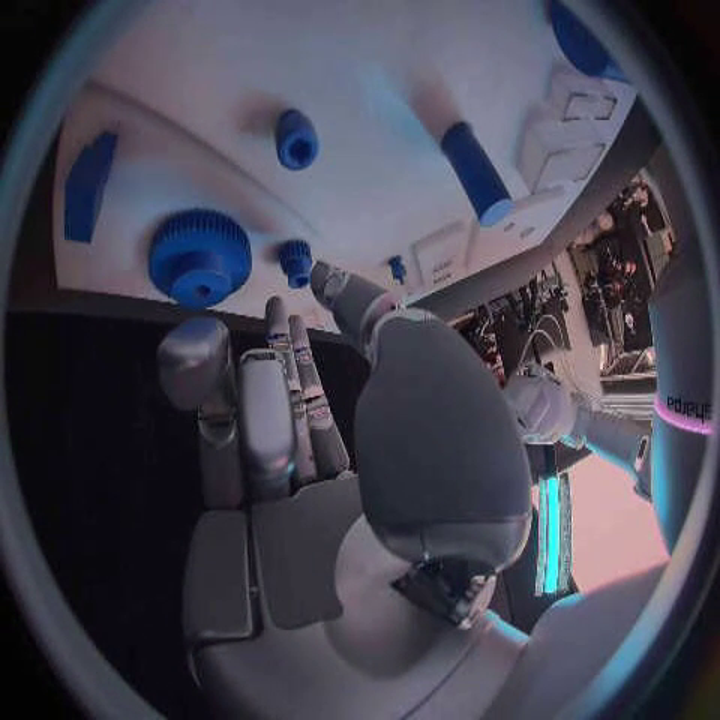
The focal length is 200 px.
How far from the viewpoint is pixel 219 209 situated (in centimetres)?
7.7

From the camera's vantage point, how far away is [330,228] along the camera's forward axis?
0.121m

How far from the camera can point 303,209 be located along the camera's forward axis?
97 mm

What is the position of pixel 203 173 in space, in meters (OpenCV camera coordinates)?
(-0.065, -0.064, 0.057)

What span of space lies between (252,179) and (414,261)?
0.565 ft

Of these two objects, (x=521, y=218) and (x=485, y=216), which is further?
(x=521, y=218)

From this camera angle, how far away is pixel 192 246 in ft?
0.250

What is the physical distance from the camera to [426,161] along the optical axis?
8.2cm

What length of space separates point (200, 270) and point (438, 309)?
0.458 metres

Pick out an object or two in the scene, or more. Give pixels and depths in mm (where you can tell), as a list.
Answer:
- blue block (90, 180)
- blue gear (200, 255): 81 mm

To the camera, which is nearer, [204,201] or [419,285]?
[204,201]

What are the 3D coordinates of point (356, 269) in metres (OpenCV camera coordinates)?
(0.001, -0.068, 0.182)

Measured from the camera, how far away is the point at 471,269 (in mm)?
262

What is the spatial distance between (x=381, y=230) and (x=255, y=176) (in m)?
0.095

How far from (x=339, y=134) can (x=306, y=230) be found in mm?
61

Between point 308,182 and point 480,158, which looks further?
point 308,182

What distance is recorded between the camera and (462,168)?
66 mm

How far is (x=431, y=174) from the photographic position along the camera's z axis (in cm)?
9.3
